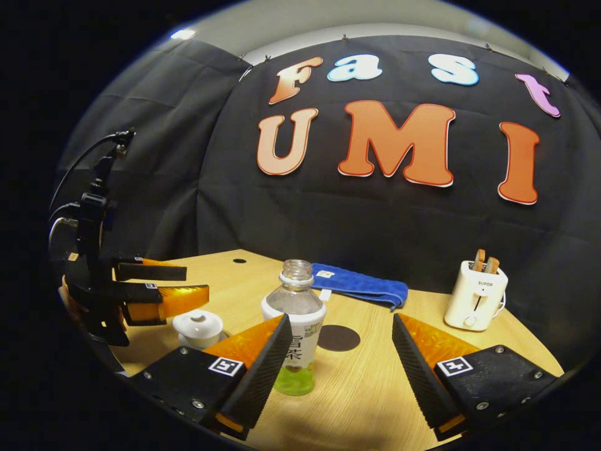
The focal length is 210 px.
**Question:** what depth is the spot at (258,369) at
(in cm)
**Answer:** 7.6 centimetres

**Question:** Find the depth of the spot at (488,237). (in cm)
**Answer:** 38.6 centimetres

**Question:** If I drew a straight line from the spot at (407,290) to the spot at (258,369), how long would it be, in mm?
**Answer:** 578 millimetres

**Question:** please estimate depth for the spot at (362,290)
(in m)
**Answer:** 0.521 metres

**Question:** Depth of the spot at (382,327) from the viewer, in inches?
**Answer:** 14.4 inches

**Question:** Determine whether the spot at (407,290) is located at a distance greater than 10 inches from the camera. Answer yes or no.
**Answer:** yes

